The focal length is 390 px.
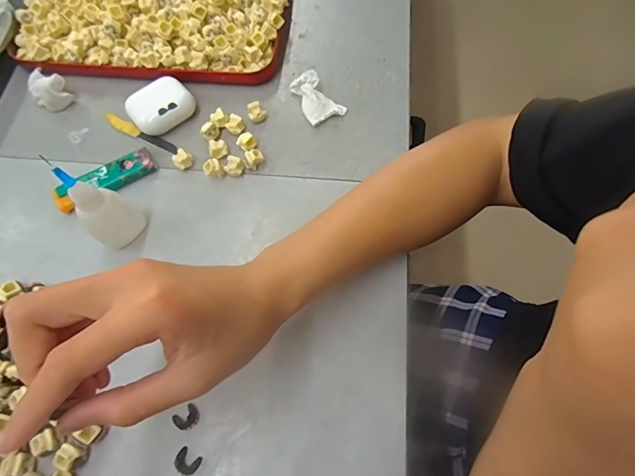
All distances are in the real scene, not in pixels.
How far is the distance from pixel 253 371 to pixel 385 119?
9.50 inches

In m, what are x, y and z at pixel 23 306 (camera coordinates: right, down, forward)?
(-0.123, 0.029, 0.173)

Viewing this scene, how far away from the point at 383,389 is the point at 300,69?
0.301 metres

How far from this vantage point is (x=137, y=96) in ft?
1.158

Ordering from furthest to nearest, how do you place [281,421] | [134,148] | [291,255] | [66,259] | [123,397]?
[134,148] → [66,259] → [281,421] → [291,255] → [123,397]

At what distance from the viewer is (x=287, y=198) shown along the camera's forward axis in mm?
332

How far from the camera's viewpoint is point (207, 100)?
37.1cm

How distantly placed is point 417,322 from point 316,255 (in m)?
0.268

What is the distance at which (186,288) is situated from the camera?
0.190 metres

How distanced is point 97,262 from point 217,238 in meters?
0.090

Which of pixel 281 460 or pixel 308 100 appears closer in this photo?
pixel 281 460

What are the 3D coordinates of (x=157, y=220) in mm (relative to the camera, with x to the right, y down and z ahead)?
(-130, -14, 329)

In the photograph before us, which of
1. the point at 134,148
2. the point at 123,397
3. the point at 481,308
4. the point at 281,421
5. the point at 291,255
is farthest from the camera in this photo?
the point at 481,308

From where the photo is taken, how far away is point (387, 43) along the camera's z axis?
15.24 inches

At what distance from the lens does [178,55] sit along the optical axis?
0.359m

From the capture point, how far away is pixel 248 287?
0.709 ft

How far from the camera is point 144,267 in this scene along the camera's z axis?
19.1 cm

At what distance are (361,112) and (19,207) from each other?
29.8 centimetres

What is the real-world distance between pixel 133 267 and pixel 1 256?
8.04 inches

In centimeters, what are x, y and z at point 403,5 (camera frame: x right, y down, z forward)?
(9.0, -24.3, 40.8)

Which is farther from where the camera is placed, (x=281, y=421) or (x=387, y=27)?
(x=387, y=27)

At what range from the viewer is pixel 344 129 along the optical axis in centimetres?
35.4

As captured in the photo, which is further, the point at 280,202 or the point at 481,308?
the point at 481,308
